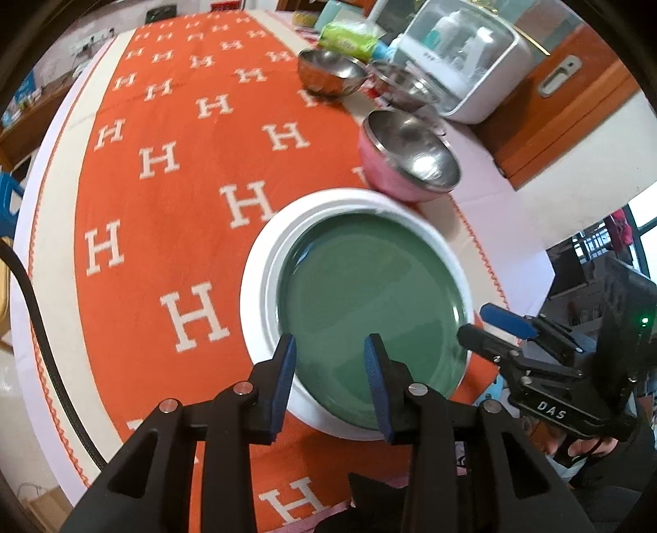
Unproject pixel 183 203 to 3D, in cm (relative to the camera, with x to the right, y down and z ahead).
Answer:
(-13.1, -6.8, 19.6)

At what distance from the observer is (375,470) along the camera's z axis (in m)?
0.172

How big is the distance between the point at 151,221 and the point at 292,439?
0.713ft

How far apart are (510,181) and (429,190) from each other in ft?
1.381

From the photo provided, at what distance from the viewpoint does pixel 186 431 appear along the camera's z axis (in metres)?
0.060

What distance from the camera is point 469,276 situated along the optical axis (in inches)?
10.96

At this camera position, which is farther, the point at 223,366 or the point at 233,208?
the point at 233,208

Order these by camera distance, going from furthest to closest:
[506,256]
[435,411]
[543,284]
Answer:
[543,284] > [506,256] > [435,411]

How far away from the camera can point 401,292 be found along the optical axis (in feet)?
0.693

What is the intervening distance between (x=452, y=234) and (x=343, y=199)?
158 millimetres

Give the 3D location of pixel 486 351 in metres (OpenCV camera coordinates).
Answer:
(0.112, 0.051, 0.148)

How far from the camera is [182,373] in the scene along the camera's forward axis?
6.10 inches

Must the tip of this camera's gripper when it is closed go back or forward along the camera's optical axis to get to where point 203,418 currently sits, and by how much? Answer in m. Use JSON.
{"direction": "back", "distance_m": 0.065}

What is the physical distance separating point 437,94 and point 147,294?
597mm

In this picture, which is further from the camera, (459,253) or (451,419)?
(459,253)

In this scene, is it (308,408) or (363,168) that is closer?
(308,408)

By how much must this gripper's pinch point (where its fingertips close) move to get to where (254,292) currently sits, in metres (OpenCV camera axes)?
(-0.051, -0.025, 0.042)

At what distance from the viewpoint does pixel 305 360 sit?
17.0 cm

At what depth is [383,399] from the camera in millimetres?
77

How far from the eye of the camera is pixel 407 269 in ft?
0.727

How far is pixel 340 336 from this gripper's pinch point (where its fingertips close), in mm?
56

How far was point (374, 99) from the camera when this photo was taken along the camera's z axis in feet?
1.174

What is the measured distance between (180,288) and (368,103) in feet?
1.273

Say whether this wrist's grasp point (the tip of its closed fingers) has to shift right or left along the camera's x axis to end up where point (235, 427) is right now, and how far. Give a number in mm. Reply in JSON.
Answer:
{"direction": "left", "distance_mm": 25}

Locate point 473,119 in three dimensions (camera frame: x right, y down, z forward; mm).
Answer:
(332, -362, 420)

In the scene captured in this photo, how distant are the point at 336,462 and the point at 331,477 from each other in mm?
15

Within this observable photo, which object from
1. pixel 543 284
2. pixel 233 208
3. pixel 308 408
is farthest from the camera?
pixel 543 284
